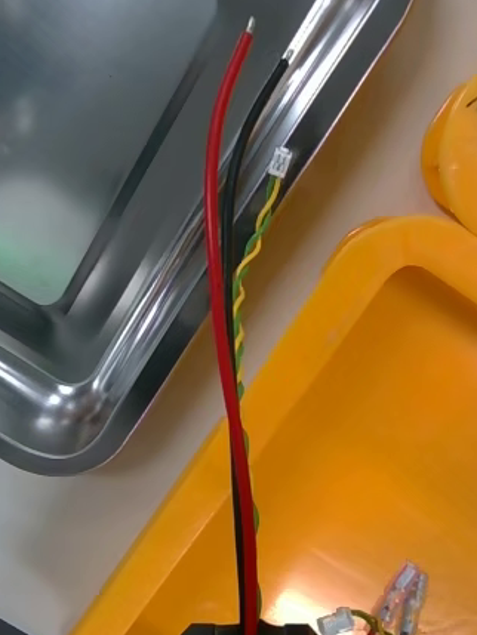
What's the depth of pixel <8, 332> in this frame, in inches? Its depth is about 10.3 in.
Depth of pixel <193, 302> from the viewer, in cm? Depth: 22.1 cm.
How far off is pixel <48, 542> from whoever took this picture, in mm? About 292 mm from the camera.
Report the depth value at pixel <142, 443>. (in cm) That's 27.0 cm.
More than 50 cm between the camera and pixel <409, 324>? No
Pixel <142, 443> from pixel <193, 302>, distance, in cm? Best guess: 8.5 cm.
